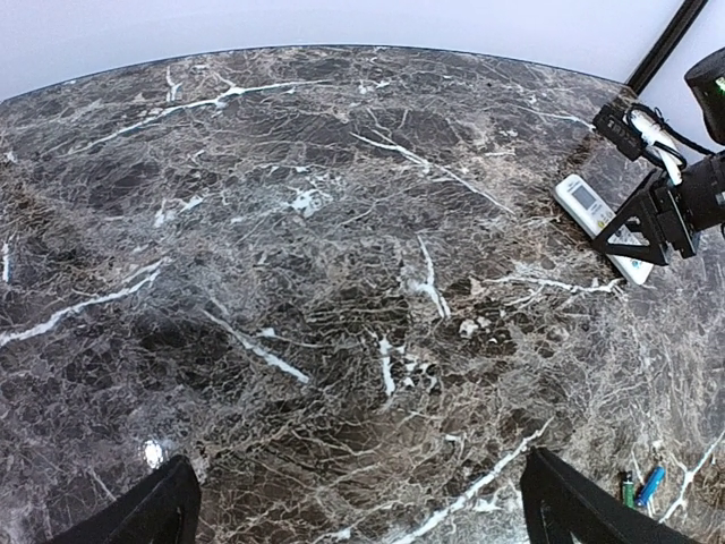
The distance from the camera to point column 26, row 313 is 22 centimetres.
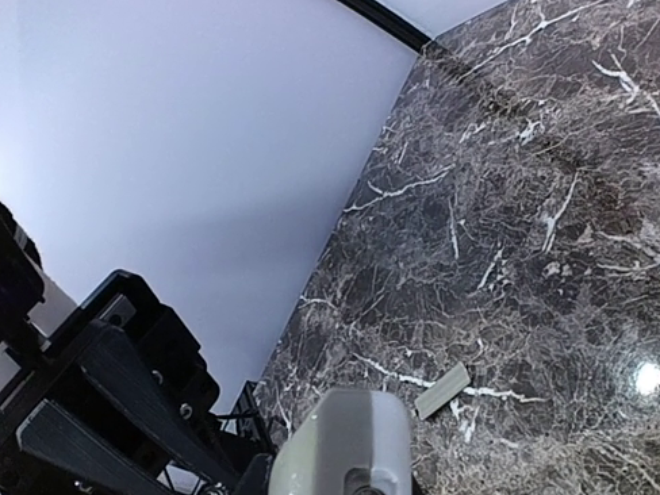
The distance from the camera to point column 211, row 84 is 73 centimetres.
